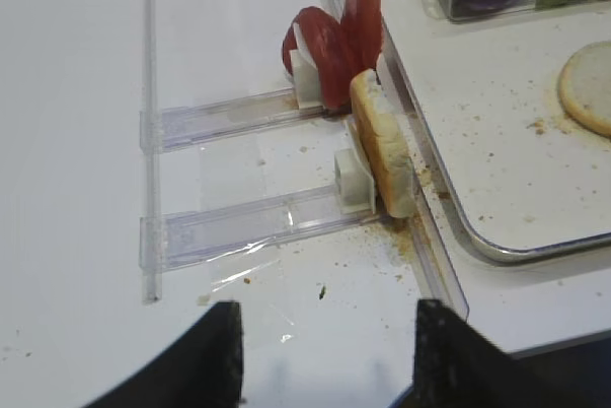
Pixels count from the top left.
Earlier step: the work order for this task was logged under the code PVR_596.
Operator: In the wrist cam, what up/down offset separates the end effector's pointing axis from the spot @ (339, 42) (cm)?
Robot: Up: 5.9 cm
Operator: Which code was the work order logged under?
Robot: PVR_596
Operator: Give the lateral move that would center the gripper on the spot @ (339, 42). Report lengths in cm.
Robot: Right: 1.2 cm
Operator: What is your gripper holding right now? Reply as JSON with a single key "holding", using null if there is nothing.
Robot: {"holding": null}
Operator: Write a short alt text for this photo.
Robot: Robot gripper above bread in a clear rack
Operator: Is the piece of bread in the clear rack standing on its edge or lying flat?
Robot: The piece of bread is standing on its edge.
